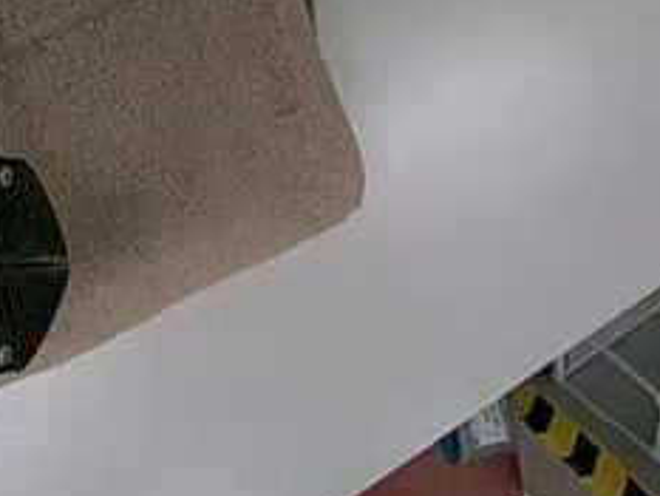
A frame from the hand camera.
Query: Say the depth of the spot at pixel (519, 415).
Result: It's about 222.4cm away.
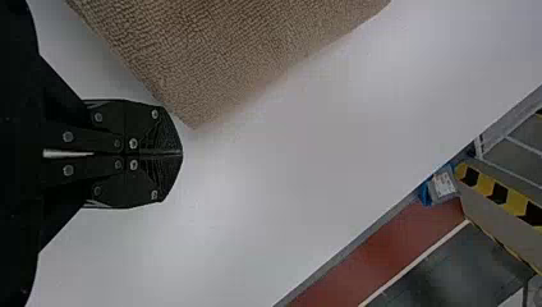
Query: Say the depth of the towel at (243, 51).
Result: It's about 17.2cm away.
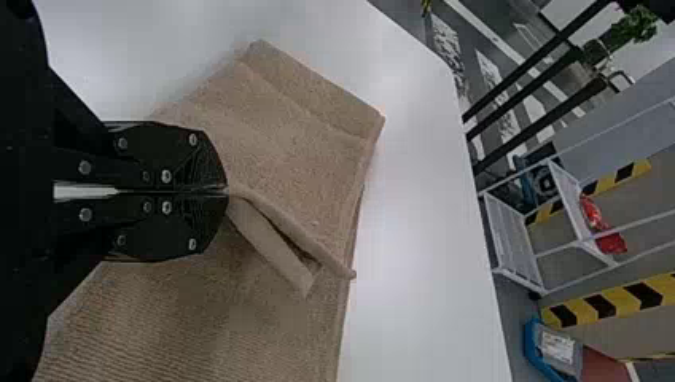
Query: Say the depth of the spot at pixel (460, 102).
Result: It's about 298.4cm away.
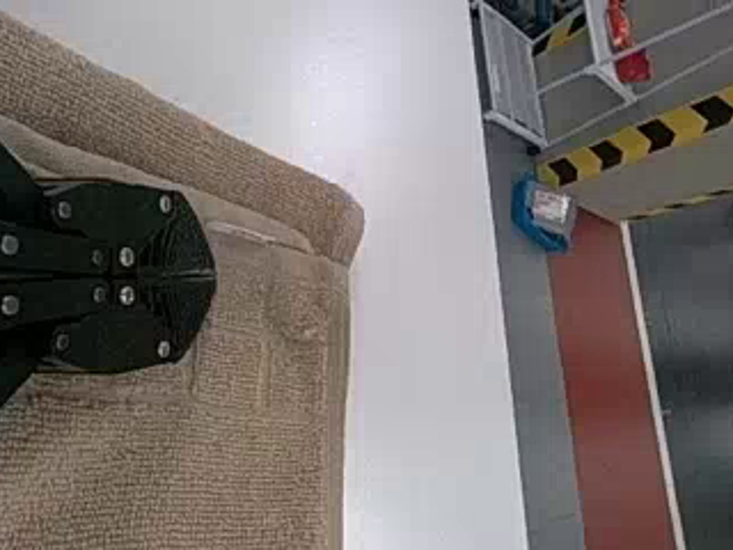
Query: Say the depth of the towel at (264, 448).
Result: It's about 23.2cm away.
